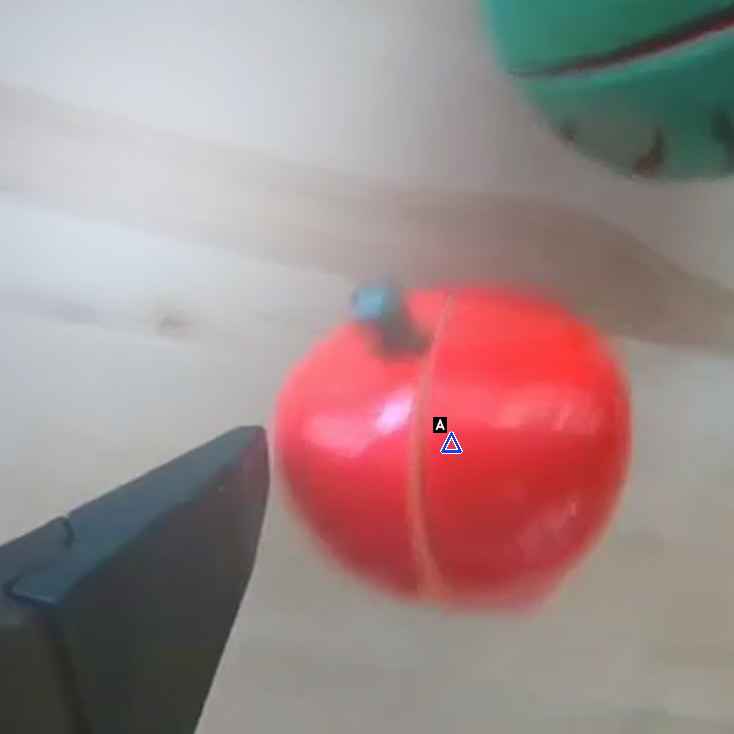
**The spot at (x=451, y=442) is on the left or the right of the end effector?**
left

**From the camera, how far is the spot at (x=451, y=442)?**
10.6 cm

